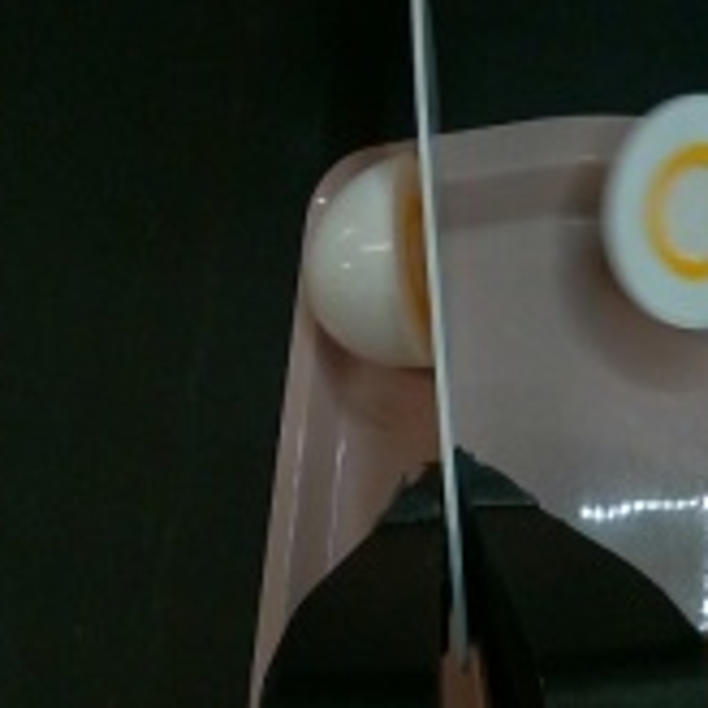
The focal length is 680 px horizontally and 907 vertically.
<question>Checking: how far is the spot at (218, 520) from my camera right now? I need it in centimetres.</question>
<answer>19.0 centimetres</answer>
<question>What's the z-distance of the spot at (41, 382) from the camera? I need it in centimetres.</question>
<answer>21.5 centimetres</answer>
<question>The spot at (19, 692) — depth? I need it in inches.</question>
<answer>7.5 inches</answer>
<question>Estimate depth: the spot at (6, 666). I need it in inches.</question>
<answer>7.6 inches</answer>
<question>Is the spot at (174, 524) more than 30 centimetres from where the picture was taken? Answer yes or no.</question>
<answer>no</answer>
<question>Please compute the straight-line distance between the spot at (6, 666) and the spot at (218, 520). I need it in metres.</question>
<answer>0.066 metres</answer>
